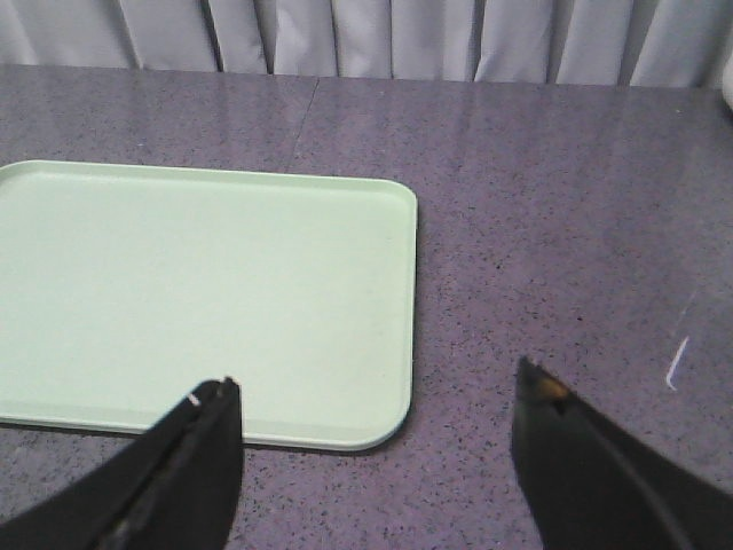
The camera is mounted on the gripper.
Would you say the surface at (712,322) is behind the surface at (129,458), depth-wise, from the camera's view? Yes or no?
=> Yes
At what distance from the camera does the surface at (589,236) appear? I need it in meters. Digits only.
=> 0.453
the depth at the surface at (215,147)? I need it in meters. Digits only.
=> 0.566
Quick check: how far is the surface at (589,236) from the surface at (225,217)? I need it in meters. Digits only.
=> 0.295
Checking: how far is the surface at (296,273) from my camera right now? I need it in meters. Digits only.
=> 0.415
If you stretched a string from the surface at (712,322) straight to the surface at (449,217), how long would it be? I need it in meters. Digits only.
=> 0.202
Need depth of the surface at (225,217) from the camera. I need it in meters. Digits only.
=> 0.465
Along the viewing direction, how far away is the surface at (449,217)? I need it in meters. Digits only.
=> 0.474
